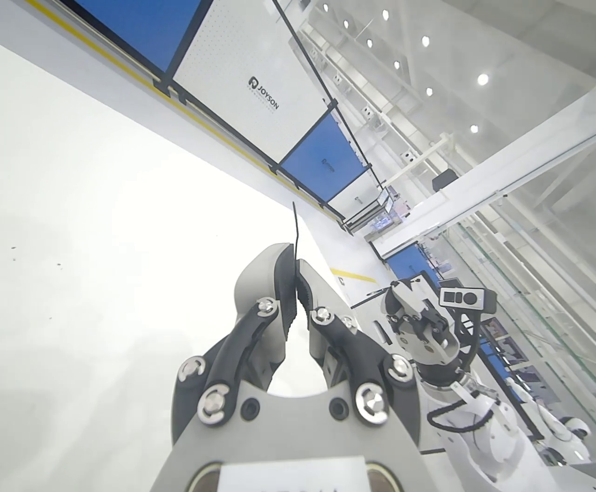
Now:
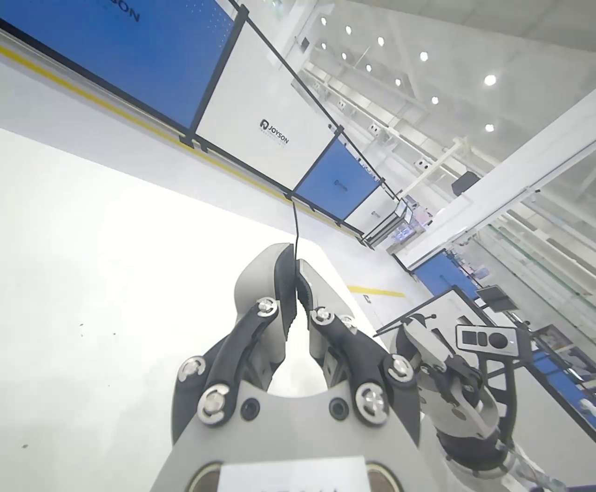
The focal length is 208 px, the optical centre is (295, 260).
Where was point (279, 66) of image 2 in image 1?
[276, 18]
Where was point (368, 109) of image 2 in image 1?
[364, 89]
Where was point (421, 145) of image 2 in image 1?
[409, 137]
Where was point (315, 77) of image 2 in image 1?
[313, 43]
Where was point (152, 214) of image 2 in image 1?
[111, 144]
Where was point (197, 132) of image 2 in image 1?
[175, 78]
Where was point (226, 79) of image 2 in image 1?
[214, 21]
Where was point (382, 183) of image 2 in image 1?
[369, 169]
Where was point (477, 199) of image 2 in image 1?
[452, 197]
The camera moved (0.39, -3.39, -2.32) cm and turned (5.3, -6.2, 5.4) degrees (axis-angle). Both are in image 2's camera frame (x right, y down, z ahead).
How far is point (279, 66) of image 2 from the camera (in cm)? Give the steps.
Match in image 1: (276, 18)
Lens distortion: small
Corrected for the turn = (276, 18) rotated by (-5.3, 6.2, -5.4) degrees = (280, 62)
Parallax in y = 62 − 66 = -4 px, too small to triangulate
Depth ≈ 170.4 cm
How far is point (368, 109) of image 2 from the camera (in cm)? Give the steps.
Match in image 1: (364, 89)
Lens distortion: small
Corrected for the turn = (364, 89) rotated by (-5.3, 6.2, -5.4) degrees = (369, 107)
Parallax in y = 107 − 109 = -2 px, too small to triangulate
Depth ≈ 541.5 cm
